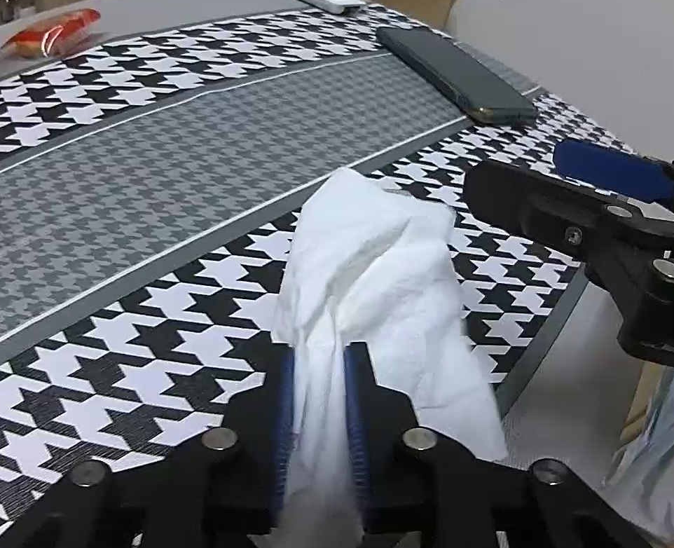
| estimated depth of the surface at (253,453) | 8.0 cm |
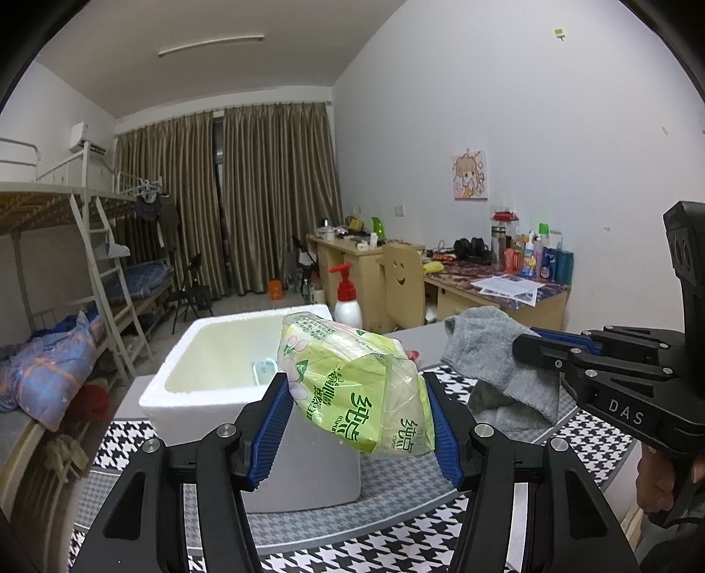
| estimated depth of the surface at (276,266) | 371.2 cm |
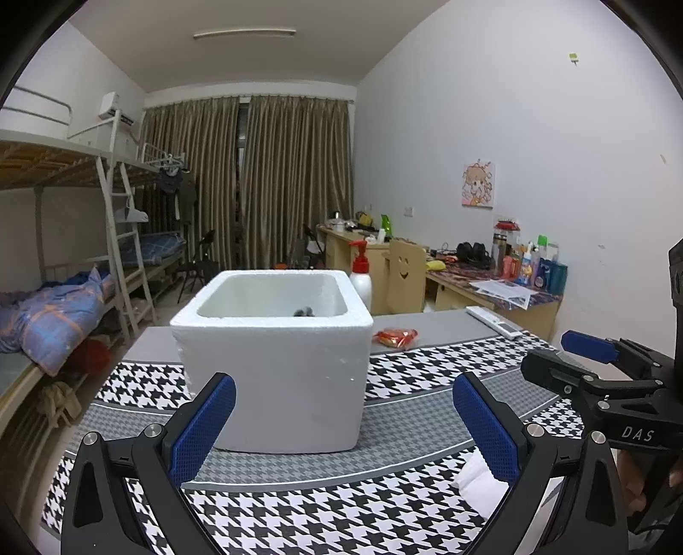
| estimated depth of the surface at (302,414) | 22.9 cm |
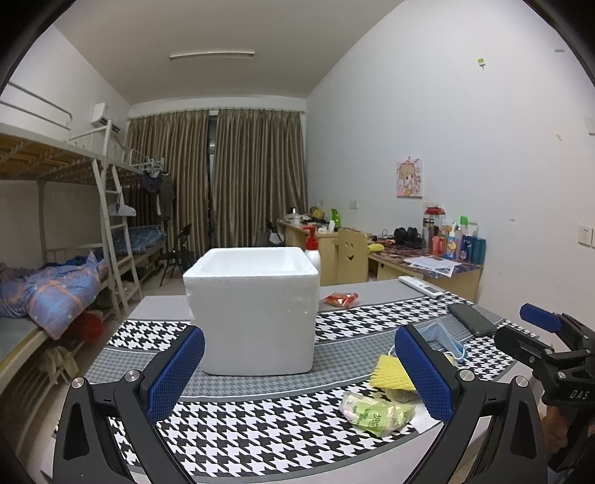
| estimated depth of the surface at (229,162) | 352.0 cm |
